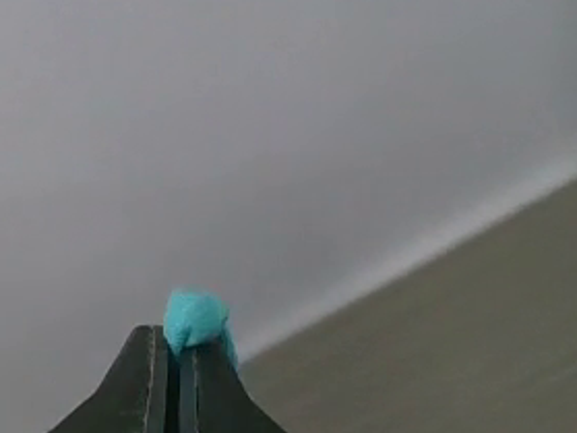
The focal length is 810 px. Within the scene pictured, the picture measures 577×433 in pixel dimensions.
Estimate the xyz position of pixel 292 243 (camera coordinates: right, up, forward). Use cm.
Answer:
(0.2, -2.3, 69.1)

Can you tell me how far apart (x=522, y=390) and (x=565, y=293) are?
0.269ft

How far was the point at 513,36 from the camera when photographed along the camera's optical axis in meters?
0.585

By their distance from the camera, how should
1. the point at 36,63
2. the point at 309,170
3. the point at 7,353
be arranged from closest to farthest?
the point at 36,63, the point at 309,170, the point at 7,353

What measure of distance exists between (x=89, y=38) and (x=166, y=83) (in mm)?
63

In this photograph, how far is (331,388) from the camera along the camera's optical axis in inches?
27.37

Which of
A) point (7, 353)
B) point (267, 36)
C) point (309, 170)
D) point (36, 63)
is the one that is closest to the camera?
point (36, 63)

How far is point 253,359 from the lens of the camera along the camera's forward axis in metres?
0.748

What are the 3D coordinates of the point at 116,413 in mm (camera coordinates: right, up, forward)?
(-21, -24, 97)

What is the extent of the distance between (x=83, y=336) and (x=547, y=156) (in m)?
0.420

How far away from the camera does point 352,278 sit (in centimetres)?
72.9

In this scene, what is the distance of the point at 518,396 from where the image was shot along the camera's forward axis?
24.38 inches

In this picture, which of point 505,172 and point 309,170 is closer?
point 309,170

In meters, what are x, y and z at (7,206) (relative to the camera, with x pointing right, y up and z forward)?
(-0.201, 0.008, 0.560)

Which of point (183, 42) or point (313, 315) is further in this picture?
point (313, 315)

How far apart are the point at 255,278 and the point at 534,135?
0.841ft

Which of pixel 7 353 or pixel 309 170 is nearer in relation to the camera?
pixel 309 170

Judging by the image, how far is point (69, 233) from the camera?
1.972 ft

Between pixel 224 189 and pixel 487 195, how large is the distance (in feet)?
0.749

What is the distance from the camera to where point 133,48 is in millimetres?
495

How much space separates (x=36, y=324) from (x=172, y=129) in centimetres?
23.5

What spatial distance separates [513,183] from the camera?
0.695m

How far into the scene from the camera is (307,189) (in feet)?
2.116
